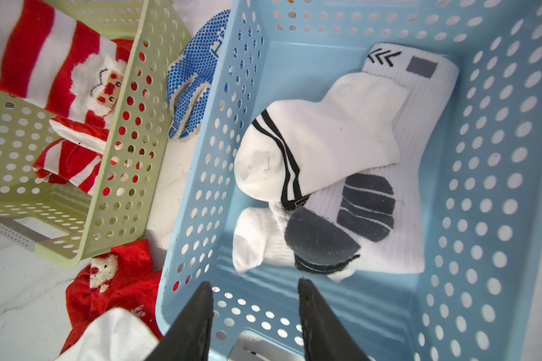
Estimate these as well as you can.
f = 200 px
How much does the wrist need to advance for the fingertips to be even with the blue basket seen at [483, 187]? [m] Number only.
0.060

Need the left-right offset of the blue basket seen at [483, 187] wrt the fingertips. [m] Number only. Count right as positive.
0.157

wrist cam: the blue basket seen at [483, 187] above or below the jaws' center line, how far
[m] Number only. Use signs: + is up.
0.019

